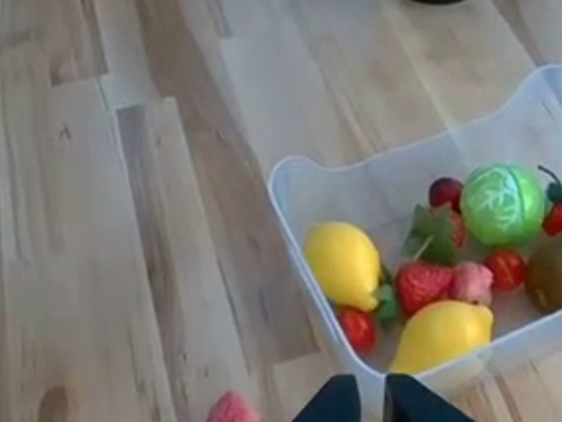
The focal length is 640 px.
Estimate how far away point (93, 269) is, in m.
0.40
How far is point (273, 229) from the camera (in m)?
0.41
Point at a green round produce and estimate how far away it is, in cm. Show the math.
Position in the image: (503, 194)
Edges: (462, 205), (547, 205)
Size in the image = 547 − 462 = 85 px
Actual size ≈ 5.1 cm
Depth = focal length × actual size ÷ size in the image = 640 × 5.1 ÷ 85 = 38.4 cm
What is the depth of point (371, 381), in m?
0.33
